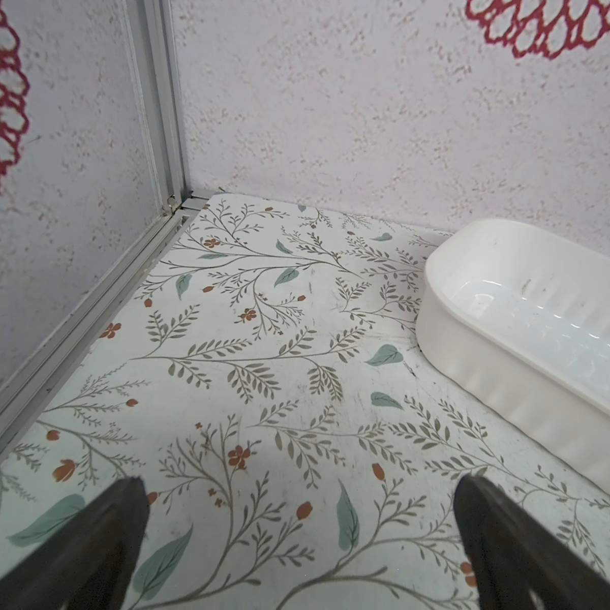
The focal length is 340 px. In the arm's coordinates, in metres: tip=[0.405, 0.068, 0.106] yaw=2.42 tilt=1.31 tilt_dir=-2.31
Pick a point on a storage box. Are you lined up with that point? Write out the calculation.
Storage box: at (586, 339)
Going straight down, the gripper lands at: (293, 584)
Offset right in the image ~ 0.253 m
Offset up in the image ~ 0.168 m
Image right, in the arm's axes = (cos(yaw), sin(yaw)) = (cos(2.42), sin(2.42)) = (-0.751, 0.661)
Image up, in the arm's axes = (-sin(yaw), cos(yaw)) = (-0.661, -0.751)
Move = offset right * image right + offset up * image up = 0.253 * (-0.751, 0.661) + 0.168 * (-0.661, -0.751) = (-0.301, 0.041) m
New position = tip + move = (0.405, 0.068) + (-0.301, 0.041) = (0.104, 0.109) m
Distance to move = sqrt((-0.301)**2 + 0.041**2) = 0.304 m
Lined up (within 0.02 m)? 0.304 >= 0.02, so no
